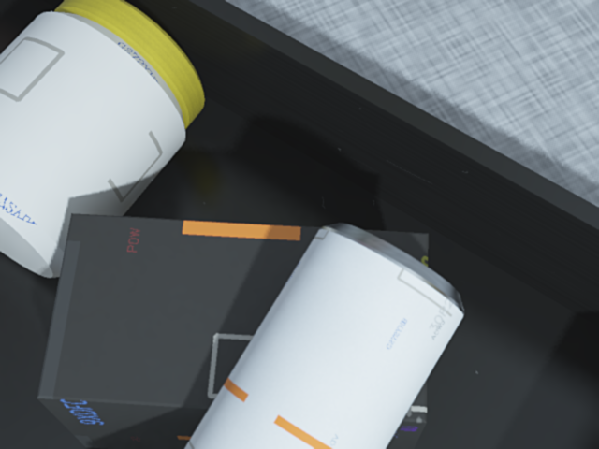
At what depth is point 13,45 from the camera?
0.38m

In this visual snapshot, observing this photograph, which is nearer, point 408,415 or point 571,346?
point 408,415

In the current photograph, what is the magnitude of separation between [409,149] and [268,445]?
0.15m

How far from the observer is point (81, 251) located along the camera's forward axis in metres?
0.34

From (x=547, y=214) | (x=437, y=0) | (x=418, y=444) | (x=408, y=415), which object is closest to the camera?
(x=408, y=415)

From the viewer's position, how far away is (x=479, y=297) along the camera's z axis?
0.41 meters

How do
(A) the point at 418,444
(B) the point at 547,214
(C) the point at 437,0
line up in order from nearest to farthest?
1. (B) the point at 547,214
2. (A) the point at 418,444
3. (C) the point at 437,0

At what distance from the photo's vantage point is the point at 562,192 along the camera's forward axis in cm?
35.2

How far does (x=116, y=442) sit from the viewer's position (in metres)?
0.37

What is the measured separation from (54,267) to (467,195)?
167mm

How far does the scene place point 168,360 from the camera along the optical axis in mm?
319

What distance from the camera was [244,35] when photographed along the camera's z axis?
38.6 cm

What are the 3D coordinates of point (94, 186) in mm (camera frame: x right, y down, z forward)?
(-80, -15, 369)

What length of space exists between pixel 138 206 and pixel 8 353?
0.09 meters

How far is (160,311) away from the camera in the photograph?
32.6 cm

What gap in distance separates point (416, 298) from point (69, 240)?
13.1 centimetres

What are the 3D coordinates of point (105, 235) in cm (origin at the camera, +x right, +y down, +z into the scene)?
(-6.9, 0.4, 33.9)

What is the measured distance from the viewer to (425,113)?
36.7 cm

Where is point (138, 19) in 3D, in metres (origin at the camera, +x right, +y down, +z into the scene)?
(-0.065, -0.082, 0.382)

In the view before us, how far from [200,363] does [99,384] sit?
1.34 inches

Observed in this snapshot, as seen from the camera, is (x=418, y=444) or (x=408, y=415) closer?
(x=408, y=415)
